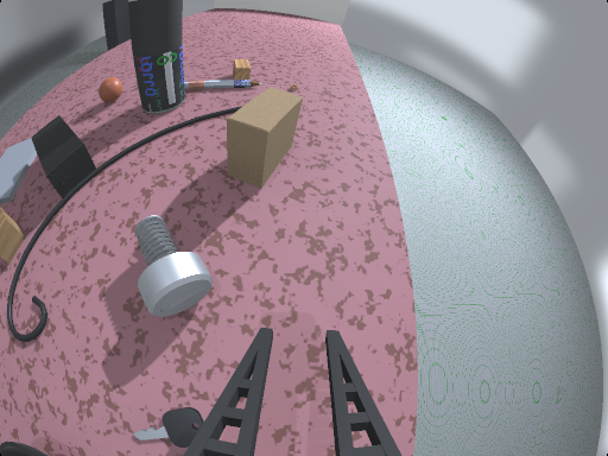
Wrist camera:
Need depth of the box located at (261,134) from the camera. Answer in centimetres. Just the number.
13.3
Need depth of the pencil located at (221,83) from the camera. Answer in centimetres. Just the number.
24.2
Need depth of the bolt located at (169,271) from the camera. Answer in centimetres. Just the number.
9.0
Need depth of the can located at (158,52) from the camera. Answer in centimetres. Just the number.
14.4
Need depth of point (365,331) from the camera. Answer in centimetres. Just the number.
13.2
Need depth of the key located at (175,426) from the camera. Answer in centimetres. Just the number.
7.7
